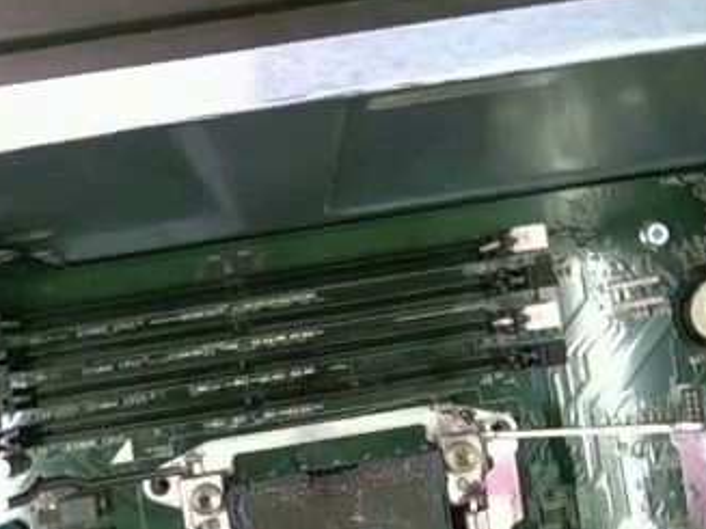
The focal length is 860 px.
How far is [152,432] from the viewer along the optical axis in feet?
0.75

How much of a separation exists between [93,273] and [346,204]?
0.07 meters

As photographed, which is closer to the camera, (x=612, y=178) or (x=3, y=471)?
(x=3, y=471)

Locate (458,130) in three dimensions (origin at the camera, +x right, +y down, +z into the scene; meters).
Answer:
(0.020, -0.025, 0.164)

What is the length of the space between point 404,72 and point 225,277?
0.15 m

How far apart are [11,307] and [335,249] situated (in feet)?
0.29

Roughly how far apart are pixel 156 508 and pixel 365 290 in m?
0.08

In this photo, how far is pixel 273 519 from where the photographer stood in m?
0.23

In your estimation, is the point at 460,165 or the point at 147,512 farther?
the point at 147,512

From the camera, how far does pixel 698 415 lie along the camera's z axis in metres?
0.24

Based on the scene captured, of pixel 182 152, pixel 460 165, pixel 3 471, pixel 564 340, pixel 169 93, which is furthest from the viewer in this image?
pixel 564 340

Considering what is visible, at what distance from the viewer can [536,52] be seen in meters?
0.09

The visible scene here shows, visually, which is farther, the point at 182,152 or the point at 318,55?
the point at 182,152

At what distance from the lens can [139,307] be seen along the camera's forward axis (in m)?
0.23

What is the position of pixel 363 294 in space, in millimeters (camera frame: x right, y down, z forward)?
(3, 9, 235)

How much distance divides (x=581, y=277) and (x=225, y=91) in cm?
17.3

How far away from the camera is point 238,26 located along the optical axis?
0.291 ft

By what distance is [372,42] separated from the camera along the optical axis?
0.09 m

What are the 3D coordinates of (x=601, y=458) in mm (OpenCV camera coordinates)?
(69, 54, 237)

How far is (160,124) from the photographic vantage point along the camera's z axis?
0.09 meters

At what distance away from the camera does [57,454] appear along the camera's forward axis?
0.23m

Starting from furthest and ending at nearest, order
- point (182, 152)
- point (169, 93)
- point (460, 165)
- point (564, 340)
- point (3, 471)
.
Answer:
point (564, 340) > point (3, 471) > point (460, 165) > point (182, 152) > point (169, 93)

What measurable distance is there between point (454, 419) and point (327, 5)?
16.2cm
